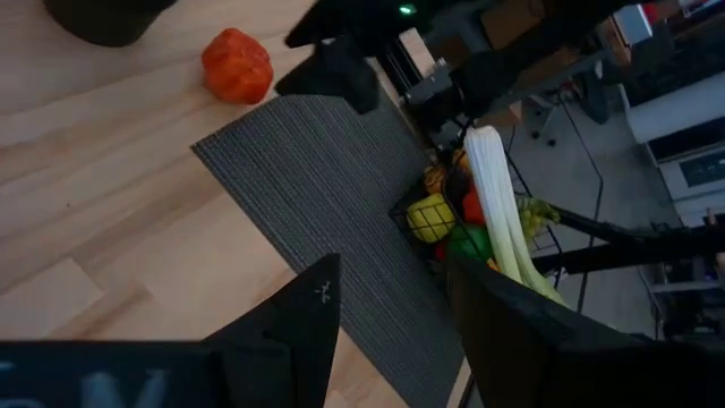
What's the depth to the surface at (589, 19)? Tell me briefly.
45.7 cm, roughly.
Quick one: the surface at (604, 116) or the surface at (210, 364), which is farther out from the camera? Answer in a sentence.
The more distant is the surface at (604, 116).
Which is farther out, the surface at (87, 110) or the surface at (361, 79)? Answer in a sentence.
It would be the surface at (87, 110).
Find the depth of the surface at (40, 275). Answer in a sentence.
That's 27.9 cm.
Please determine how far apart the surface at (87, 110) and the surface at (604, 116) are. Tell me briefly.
~384.9 cm
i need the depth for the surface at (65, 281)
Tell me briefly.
About 28.8 cm from the camera.
